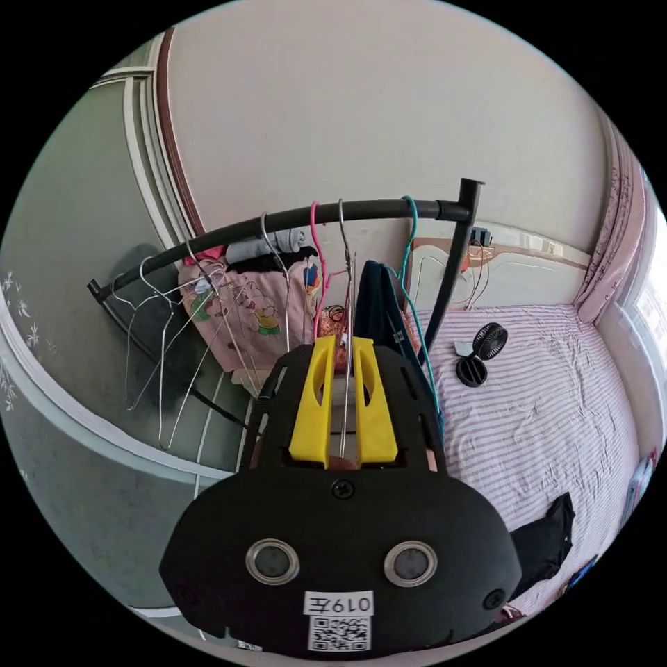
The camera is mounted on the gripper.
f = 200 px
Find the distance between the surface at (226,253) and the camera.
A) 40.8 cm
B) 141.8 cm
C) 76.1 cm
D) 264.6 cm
C)
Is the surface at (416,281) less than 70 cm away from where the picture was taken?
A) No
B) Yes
A)
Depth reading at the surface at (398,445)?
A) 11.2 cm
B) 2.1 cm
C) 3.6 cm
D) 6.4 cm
D)
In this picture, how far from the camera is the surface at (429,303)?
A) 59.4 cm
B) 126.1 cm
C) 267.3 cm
B)
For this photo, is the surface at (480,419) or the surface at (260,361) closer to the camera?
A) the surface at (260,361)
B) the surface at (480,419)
B)
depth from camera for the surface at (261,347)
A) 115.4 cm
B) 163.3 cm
A)
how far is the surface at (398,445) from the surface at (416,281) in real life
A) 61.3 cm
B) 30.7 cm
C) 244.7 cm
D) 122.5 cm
D)
